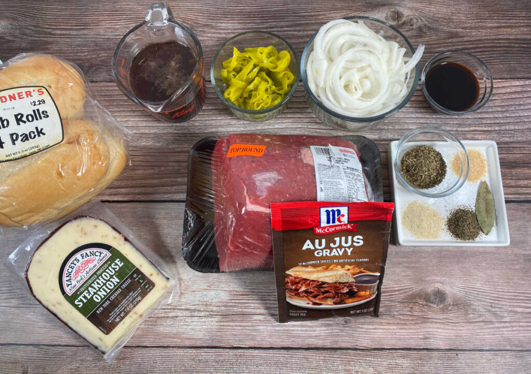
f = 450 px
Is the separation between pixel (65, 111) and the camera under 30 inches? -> yes
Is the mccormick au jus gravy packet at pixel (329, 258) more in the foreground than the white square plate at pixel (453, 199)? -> yes
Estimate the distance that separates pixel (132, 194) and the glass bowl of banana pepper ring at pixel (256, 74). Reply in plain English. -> As the crow flies, pixel (132, 194) to the glass bowl of banana pepper ring at pixel (256, 74) is 7.3 inches.
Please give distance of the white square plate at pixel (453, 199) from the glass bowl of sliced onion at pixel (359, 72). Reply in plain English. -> A straight line from the white square plate at pixel (453, 199) to the glass bowl of sliced onion at pixel (359, 72) would be 6.6 inches long.
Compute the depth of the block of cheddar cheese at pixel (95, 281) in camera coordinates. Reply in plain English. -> Seen from the camera, the block of cheddar cheese at pixel (95, 281) lies at a depth of 17.1 inches.
